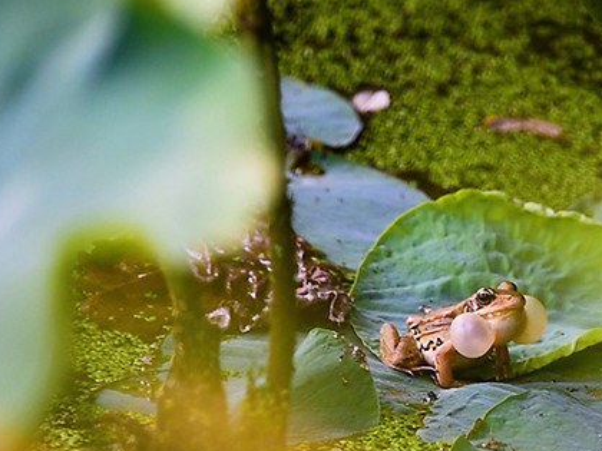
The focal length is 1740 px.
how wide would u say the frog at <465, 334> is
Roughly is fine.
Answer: Close to 3 cm.
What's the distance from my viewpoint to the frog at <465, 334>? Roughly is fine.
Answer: It's about 63 cm away.
